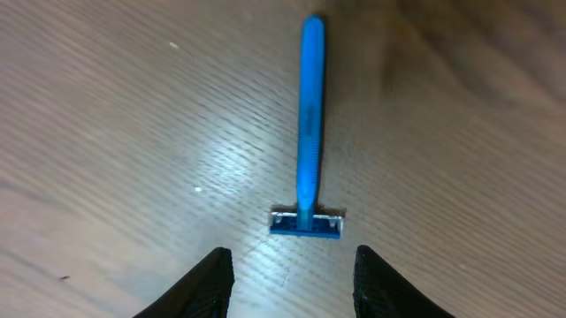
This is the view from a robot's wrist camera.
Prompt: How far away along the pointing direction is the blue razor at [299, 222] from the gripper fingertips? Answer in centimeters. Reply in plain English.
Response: The gripper's remaining advance to be level with the blue razor at [299, 222] is 6 centimeters.

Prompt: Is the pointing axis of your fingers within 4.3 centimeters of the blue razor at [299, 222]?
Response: yes

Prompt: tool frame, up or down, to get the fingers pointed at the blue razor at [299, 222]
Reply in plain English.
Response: In the gripper frame, the vertical direction toward the blue razor at [299, 222] is down.

